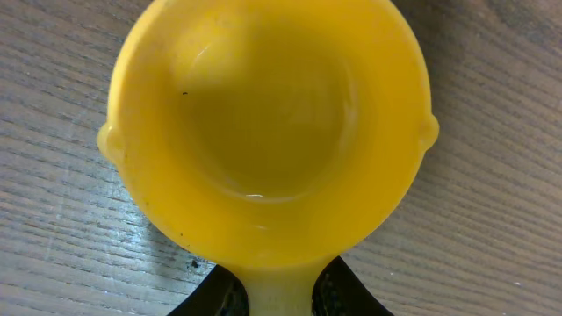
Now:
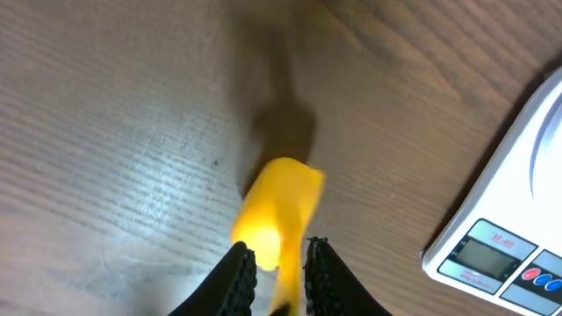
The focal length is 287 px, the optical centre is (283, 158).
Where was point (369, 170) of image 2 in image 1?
[480, 247]
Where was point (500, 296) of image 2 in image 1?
out of view
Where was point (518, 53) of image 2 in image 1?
out of view
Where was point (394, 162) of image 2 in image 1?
[527, 230]
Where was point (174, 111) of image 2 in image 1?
[98, 175]
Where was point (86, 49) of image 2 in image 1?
out of view
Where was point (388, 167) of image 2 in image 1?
[515, 238]
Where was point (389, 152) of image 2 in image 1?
[519, 213]
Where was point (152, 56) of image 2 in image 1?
[27, 61]
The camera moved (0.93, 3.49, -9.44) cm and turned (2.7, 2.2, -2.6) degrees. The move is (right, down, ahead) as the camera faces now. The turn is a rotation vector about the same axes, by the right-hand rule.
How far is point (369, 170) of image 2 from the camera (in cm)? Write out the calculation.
Match in image 1: (480, 247)
Lens distortion: small
With the camera's turn undone = (480, 247) rotated by (-2.7, -2.2, 2.6) degrees = (463, 268)
Parallax in y = 268 − 170 = 98 px
Pixels from centre = 268 − 158 = 110 px
Depth = (focal length × move down − pixels from centre × move ahead) ÷ parallax = (287 × 3.49 − 110 × (-9.44)) ÷ 98 = (1001.63 − (-1038.4)) ÷ 98 = 2040.03 ÷ 98 = 20.8 cm
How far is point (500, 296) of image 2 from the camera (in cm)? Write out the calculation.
Match in image 1: out of view, so can't triangulate
Estimated depth ≈ 24.0 cm
